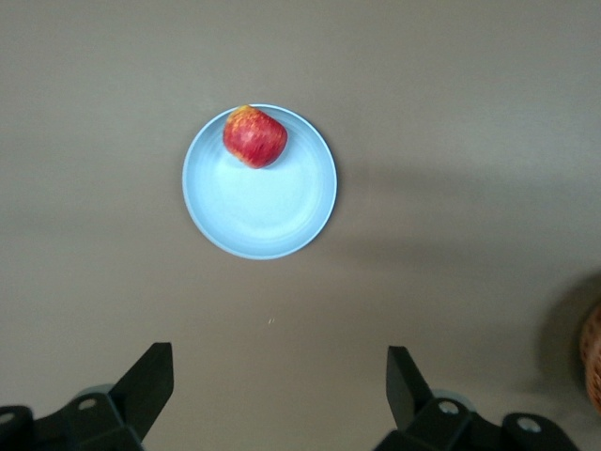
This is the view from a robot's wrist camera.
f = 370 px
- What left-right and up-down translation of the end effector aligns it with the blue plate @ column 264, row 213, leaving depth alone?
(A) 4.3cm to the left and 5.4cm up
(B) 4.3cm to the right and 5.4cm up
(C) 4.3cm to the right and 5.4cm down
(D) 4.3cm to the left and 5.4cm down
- (A) 4.3cm to the left and 5.4cm up
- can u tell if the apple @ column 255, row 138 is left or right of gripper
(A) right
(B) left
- (B) left
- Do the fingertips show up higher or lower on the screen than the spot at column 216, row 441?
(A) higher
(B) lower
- (A) higher
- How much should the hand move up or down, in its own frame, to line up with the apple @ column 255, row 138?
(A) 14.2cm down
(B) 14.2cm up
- (B) 14.2cm up
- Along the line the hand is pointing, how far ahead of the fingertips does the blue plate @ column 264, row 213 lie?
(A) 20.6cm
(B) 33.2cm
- (B) 33.2cm
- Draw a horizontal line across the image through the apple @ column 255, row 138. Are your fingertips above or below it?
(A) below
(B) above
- (A) below
